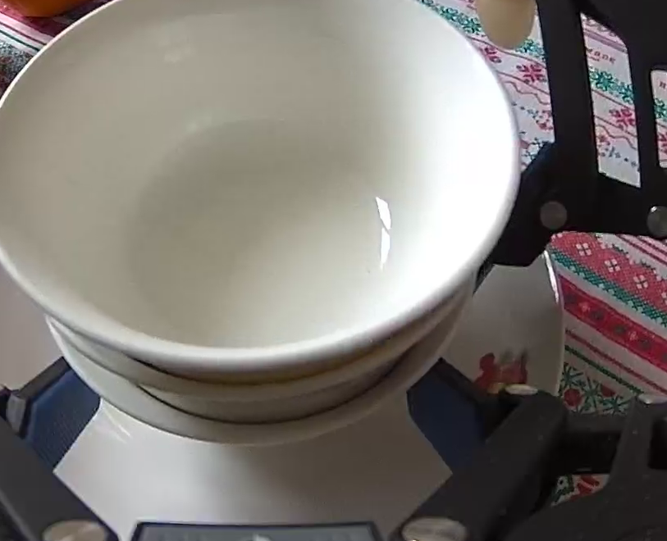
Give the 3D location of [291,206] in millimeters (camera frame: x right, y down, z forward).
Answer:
(-11, -16, 154)

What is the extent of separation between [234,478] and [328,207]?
90 mm

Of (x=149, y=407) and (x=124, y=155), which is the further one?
(x=124, y=155)

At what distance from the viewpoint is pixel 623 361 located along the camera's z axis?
218 millimetres

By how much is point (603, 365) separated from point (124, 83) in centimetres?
19.3

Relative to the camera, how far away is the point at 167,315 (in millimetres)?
136

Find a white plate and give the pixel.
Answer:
(8,343)

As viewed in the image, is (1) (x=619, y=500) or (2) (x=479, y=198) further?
(2) (x=479, y=198)

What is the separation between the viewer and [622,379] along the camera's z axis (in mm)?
214

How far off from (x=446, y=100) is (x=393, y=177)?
0.026 metres

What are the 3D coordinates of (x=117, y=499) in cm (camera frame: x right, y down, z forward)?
(-6.4, 7.2, 17.2)

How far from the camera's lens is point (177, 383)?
9.7 centimetres

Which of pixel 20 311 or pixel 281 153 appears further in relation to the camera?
pixel 20 311

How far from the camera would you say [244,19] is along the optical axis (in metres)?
0.148

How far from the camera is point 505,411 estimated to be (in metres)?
0.110

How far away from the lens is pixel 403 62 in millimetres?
142

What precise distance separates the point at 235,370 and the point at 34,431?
45 millimetres

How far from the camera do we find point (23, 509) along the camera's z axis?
6.3 centimetres
